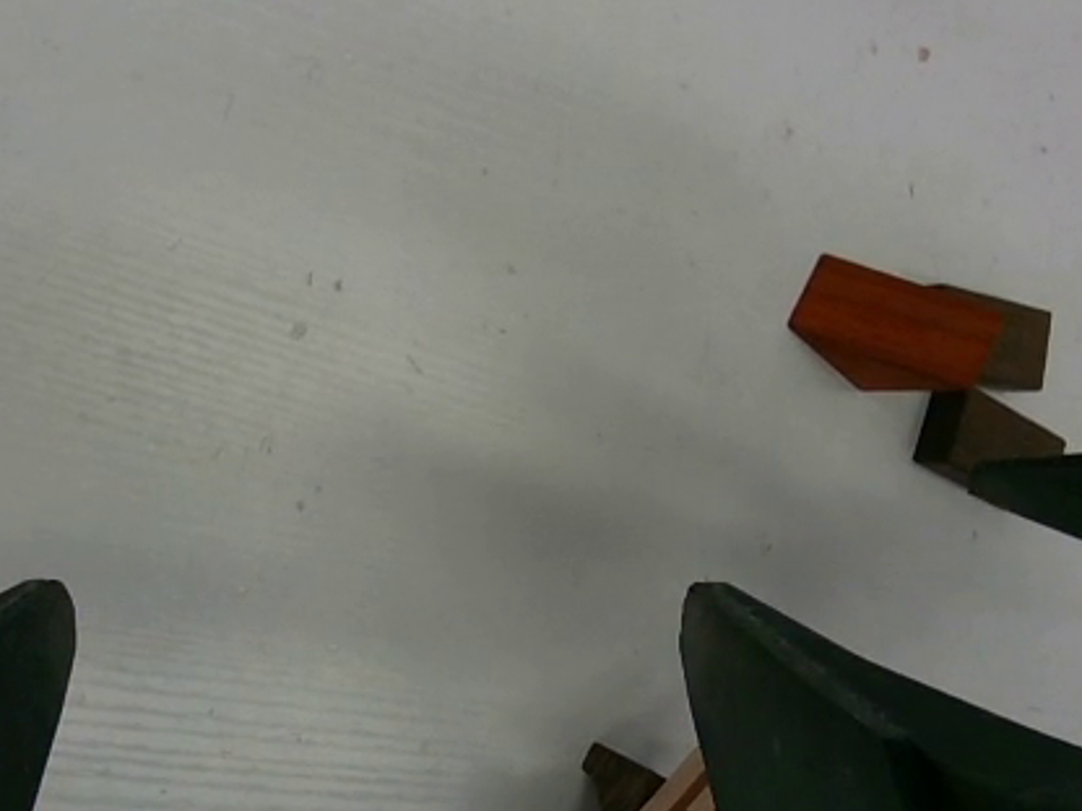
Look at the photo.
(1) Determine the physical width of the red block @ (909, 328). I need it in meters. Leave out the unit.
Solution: 0.035
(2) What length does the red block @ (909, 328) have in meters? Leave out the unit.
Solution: 0.061
